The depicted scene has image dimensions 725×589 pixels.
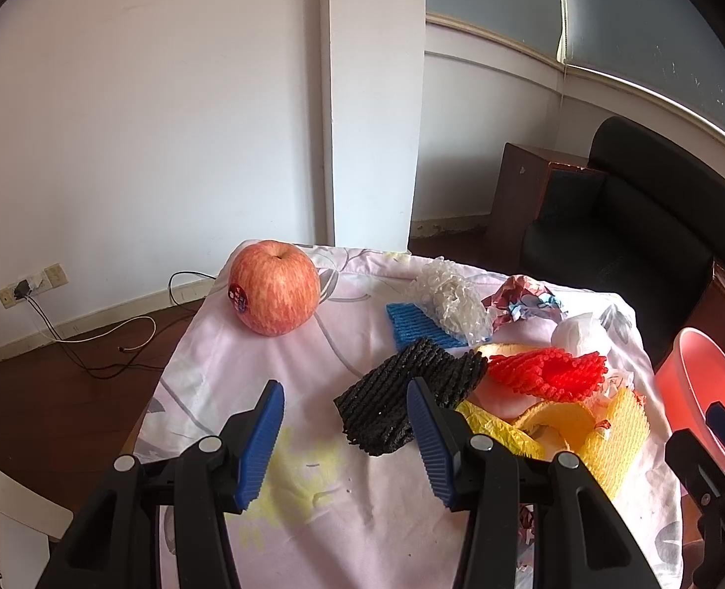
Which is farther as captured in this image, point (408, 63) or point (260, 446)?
point (408, 63)

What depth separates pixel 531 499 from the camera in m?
0.062

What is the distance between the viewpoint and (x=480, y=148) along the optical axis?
1189 mm

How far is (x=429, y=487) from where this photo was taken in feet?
0.557

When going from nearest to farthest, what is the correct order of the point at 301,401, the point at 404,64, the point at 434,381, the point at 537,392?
the point at 537,392
the point at 434,381
the point at 301,401
the point at 404,64

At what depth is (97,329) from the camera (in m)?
0.857

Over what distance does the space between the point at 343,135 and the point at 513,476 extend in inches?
33.39

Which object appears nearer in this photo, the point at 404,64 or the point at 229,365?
the point at 229,365

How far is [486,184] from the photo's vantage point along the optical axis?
1326 mm

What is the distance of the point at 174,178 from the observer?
738 millimetres

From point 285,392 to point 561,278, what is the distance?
777mm

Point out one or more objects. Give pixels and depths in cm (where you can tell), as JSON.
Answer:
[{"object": "clear wrap", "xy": [454, 298]}, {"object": "black foam net", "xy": [399, 398]}, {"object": "brown cabinet", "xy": [523, 196], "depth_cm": 80.9}, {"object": "red foam net", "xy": [548, 375]}, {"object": "floral cloth-covered table", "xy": [350, 527], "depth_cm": 14.6}, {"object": "red apple", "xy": [274, 286], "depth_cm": 23.0}]

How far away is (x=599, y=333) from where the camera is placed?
0.204 m

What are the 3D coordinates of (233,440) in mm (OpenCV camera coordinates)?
(-38, 43, 78)

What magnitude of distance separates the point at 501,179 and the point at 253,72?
0.810 meters

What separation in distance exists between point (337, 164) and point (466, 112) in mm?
680

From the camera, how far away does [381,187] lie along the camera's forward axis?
89.8 centimetres

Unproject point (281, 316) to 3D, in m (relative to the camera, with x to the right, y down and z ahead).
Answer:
(-0.065, 0.018, 0.239)
